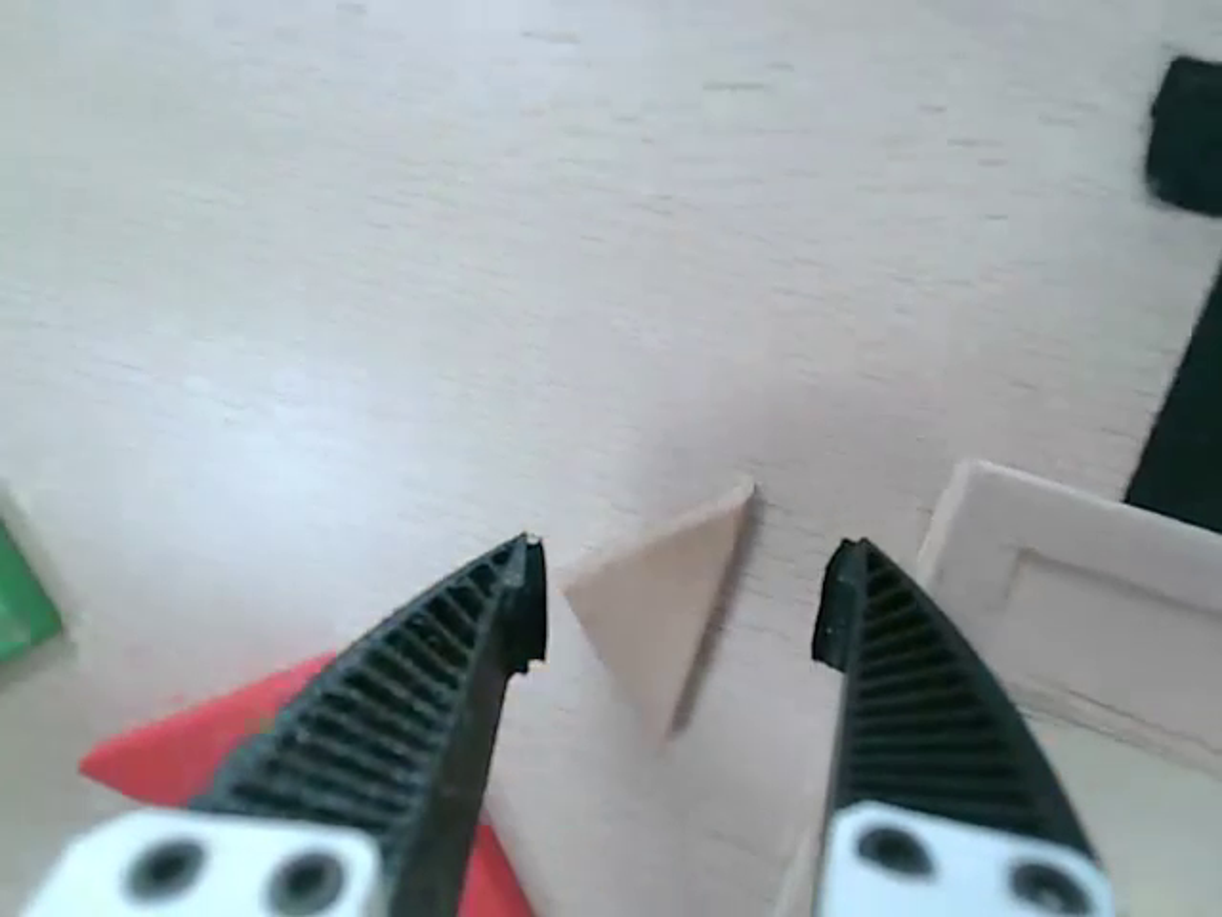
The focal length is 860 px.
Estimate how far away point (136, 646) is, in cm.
17.2
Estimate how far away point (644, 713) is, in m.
0.156
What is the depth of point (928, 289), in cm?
13.4
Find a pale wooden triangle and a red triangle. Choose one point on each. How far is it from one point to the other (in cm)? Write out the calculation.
Pale wooden triangle: at (642, 600), depth ≈ 15.2 cm
Red triangle: at (167, 759), depth ≈ 16.9 cm
Difference across the image ≈ 9.8 cm
Depth difference = 16.9 - 15.2 = 1.7 cm
Total distance = √(difference across the image² + depth difference²) = √(9.8² + 1.7²) = 9.9 cm
